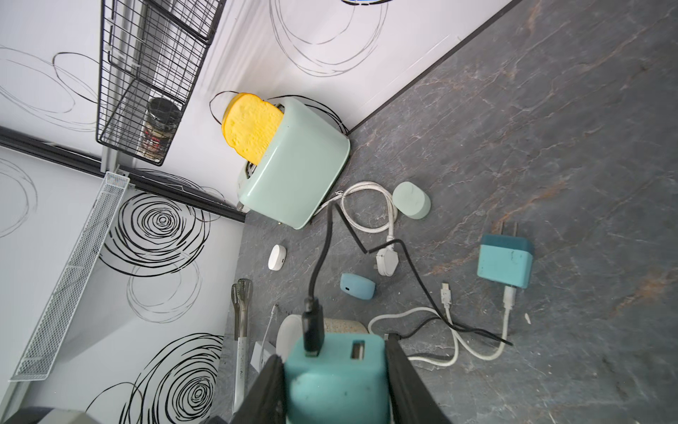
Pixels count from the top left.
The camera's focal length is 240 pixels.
Q: Of the two, the blue headset case at (x=358, y=286) and point (x=415, y=316), which one is farther back?
A: The blue headset case at (x=358, y=286)
Q: Next, the distance between the desk at (x=549, y=110) and the blue headset case at (x=358, y=286). (Unit: inches)
A: Approx. 13.2 in
Q: i need the depth for point (x=119, y=159)
(Unit: inches)
A: Approx. 27.7 in
Q: Give me the range from the camera to the desk at (x=549, y=110). (Unit: inches)
A: Approx. 11.7 in
Q: Depth to point (x=446, y=121), please. (Unit: inches)
A: Approx. 15.7 in
Q: distance point (x=415, y=316) and point (x=446, y=121)
(Unit: inches)
A: Approx. 11.6 in
